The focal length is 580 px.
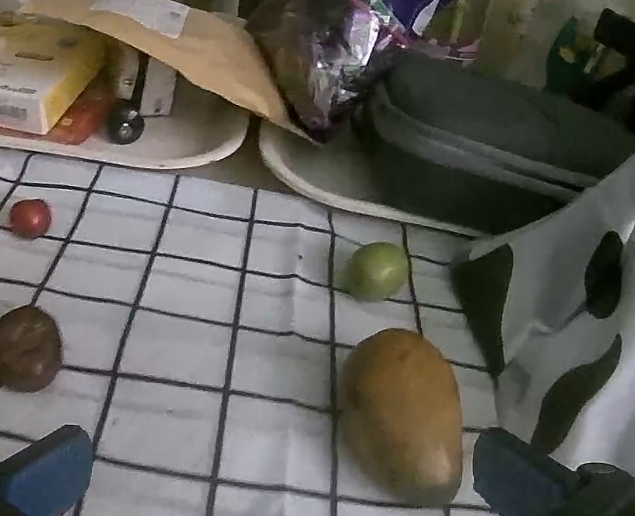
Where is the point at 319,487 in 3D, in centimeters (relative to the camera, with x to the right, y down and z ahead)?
(0.1, 8.6, 20.7)

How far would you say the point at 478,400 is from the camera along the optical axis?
0.853 ft

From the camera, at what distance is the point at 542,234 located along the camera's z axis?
299mm

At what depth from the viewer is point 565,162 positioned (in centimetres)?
31.0

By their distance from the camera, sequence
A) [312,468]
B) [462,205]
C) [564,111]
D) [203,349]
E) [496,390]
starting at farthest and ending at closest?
[564,111] → [462,205] → [496,390] → [203,349] → [312,468]

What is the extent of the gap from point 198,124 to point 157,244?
0.403 ft

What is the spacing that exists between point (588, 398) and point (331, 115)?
9.06 inches

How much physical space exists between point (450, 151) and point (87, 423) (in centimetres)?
22.3

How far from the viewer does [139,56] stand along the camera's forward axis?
36.1 centimetres

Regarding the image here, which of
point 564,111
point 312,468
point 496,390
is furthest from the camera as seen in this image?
point 564,111

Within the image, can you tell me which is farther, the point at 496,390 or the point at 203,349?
the point at 496,390

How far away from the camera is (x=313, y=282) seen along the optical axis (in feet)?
0.97

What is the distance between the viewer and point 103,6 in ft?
1.02

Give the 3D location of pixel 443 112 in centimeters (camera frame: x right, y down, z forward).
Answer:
(7.1, -8.2, 31.5)

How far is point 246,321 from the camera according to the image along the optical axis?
0.26m

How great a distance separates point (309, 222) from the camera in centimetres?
32.9

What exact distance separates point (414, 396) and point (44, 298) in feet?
0.55

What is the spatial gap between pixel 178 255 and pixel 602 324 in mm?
208

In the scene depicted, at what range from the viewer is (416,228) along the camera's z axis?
35.2 cm

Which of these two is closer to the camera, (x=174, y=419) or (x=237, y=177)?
(x=174, y=419)

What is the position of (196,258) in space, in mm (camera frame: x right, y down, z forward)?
(-60, 0, 288)

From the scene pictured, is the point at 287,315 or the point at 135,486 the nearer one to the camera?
the point at 135,486

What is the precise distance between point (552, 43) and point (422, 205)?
235mm
